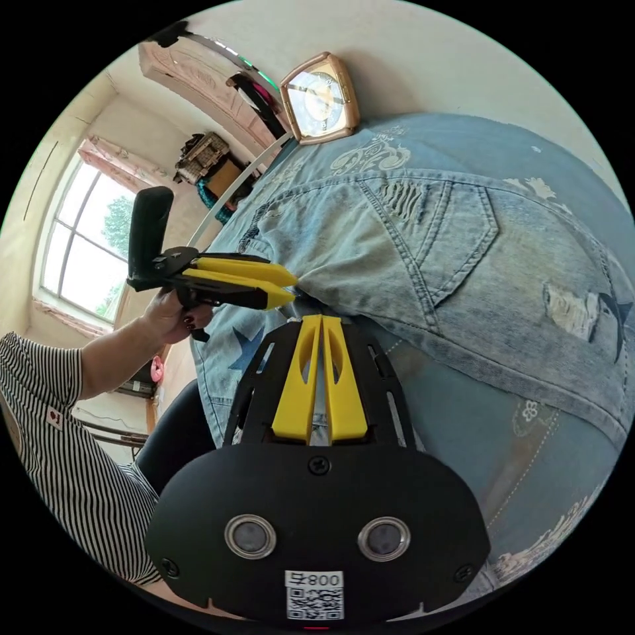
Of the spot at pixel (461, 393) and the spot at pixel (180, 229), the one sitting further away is the spot at pixel (180, 229).
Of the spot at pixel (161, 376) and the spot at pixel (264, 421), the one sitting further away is the spot at pixel (161, 376).
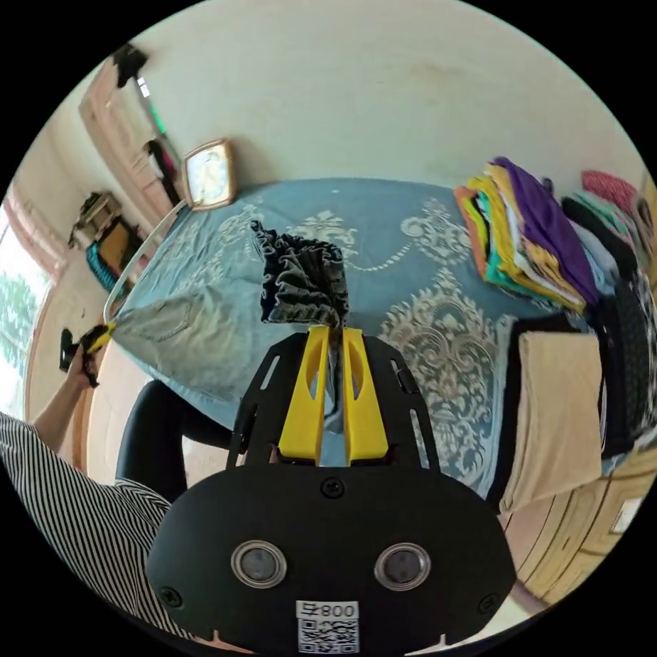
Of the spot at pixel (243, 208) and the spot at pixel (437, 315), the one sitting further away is the spot at pixel (243, 208).
